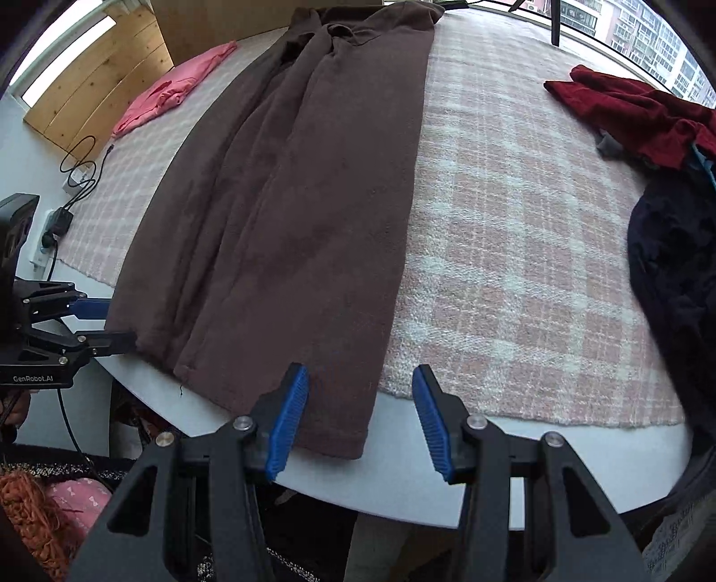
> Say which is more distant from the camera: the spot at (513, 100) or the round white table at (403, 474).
the spot at (513, 100)
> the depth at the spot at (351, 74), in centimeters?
16.7 centimeters
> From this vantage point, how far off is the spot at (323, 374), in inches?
5.0 inches
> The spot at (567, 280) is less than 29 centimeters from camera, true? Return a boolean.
true
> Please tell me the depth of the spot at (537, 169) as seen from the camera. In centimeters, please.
15.6 centimeters
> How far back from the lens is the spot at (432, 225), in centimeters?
15.7 centimeters
